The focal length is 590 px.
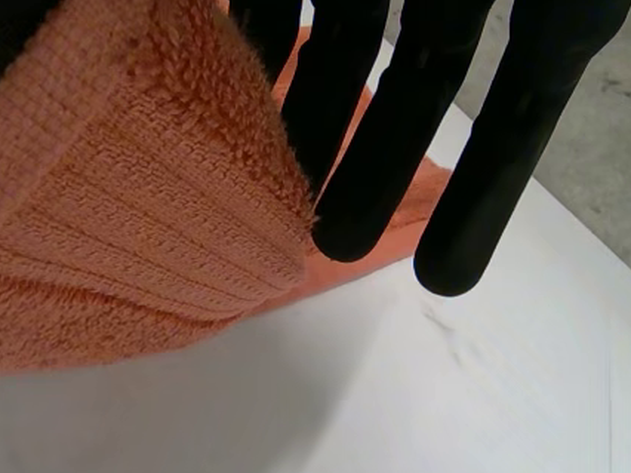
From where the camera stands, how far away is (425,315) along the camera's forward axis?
0.280 meters

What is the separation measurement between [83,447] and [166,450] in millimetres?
22

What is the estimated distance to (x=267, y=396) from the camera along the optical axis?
184 mm

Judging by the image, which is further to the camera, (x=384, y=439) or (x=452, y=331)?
(x=452, y=331)

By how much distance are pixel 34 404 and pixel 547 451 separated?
0.733ft

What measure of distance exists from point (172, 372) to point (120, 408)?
21 millimetres

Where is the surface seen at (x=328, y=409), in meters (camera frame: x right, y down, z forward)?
(0.004, 0.059, 0.197)

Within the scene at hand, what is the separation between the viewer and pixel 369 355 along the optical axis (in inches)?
9.13

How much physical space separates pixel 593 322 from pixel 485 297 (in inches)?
5.25

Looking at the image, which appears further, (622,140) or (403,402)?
(622,140)

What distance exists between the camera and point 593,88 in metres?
0.580

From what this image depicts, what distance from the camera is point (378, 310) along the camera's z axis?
0.258 metres

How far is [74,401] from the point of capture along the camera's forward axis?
0.142 meters

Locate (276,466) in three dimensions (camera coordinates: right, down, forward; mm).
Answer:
(-12, 68, 168)

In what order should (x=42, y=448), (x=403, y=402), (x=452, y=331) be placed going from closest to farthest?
1. (x=42, y=448)
2. (x=403, y=402)
3. (x=452, y=331)

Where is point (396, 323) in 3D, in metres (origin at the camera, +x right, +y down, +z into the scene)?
(0.035, 0.039, 0.259)

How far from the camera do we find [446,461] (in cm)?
21.6

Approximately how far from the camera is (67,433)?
5.33 inches

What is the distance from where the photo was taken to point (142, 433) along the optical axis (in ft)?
0.486

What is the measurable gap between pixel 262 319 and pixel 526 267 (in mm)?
262

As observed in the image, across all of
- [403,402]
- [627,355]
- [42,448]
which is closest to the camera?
[42,448]

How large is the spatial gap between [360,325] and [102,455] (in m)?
0.128

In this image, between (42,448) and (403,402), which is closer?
(42,448)
